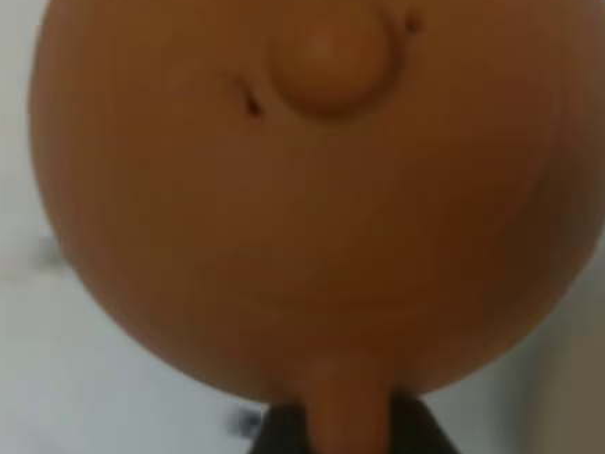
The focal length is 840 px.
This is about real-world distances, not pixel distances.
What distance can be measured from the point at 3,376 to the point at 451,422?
0.450ft

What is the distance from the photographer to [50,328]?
261mm

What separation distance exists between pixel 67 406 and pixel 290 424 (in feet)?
0.550

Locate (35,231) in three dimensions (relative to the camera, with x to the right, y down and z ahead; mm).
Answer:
(-84, 1, 266)

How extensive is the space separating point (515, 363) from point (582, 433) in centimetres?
2.9

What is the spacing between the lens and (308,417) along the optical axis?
0.106 meters

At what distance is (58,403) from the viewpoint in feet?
0.844

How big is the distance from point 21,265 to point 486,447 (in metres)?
0.155

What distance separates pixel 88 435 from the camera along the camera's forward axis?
10.10 inches

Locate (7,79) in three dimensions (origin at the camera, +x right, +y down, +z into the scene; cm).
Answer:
(-9.5, -4.7, 27.5)

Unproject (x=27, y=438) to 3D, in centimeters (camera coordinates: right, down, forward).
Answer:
(-8.2, 6.3, 25.4)

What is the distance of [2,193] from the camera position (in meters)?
0.267

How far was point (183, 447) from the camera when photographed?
0.260 meters

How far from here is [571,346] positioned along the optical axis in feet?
0.894

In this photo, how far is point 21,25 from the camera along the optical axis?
0.279 meters

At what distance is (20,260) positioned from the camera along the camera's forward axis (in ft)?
0.866

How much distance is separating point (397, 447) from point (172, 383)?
0.565ft
